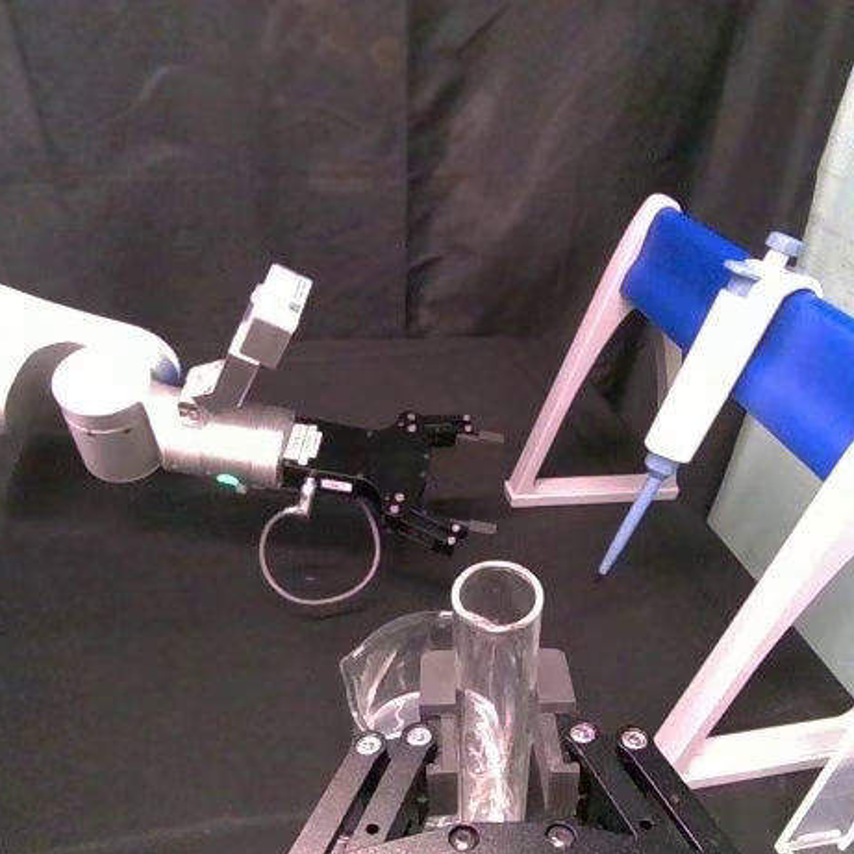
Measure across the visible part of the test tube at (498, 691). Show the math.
Physical size ≈ 1.6 cm
Opposite edges: (456, 691), (536, 691)
Size in the image = 536 − 456 = 80 px
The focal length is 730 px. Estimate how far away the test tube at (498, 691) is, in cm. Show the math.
Distance = focal length × physical size / size in the image = 730 × 1.6 / 80 = 14.6 cm
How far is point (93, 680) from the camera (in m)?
0.466
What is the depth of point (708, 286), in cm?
46.1
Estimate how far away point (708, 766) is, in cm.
43.5
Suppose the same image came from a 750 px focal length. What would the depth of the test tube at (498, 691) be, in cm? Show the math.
Distance = focal length × physical size / size in the image = 750 × 1.6 / 80 = 15.0 cm
